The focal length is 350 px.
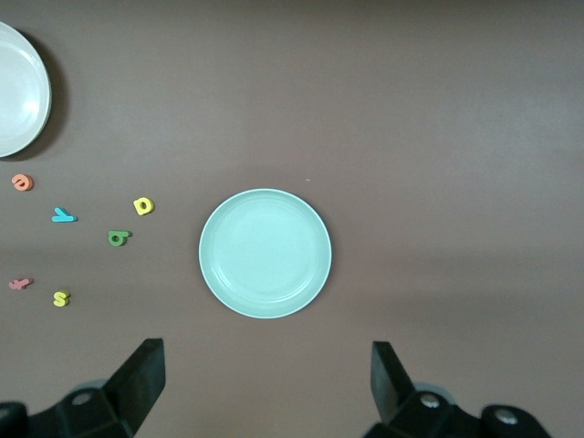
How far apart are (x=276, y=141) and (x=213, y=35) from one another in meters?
0.18

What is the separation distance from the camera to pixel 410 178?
0.53 meters

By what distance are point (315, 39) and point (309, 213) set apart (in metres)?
0.26

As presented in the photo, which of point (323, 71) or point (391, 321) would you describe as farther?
point (391, 321)

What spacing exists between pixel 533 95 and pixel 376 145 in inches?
9.38

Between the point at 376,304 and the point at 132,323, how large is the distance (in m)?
0.40

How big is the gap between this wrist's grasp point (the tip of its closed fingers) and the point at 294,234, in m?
0.38

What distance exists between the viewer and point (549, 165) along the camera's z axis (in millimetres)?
521

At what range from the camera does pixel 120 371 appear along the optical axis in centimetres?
12.1

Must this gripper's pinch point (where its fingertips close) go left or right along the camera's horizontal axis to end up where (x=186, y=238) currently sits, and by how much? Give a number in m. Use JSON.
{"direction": "left", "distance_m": 0.159}

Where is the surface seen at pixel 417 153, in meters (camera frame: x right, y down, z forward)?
(0.184, -0.100, 0.526)

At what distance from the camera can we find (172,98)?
0.53 metres

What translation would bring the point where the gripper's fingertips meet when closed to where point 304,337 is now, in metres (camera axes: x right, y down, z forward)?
(0.027, 0.128, 0.404)

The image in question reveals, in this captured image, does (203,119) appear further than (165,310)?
No

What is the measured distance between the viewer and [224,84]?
0.52 meters

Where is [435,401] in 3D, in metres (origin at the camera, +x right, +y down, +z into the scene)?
(0.041, 0.053, 0.102)

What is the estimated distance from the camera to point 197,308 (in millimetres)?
569

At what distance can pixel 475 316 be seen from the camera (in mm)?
552

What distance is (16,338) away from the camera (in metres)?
0.59

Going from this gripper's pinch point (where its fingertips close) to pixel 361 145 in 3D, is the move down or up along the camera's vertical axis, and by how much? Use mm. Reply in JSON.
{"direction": "up", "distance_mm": 172}

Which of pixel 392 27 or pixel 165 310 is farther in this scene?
pixel 165 310

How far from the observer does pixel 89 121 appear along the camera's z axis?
53.9cm

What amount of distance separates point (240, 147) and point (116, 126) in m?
0.20

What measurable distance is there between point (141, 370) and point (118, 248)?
490 mm

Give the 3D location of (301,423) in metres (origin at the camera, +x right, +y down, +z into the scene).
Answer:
(0.012, 0.340, 0.586)
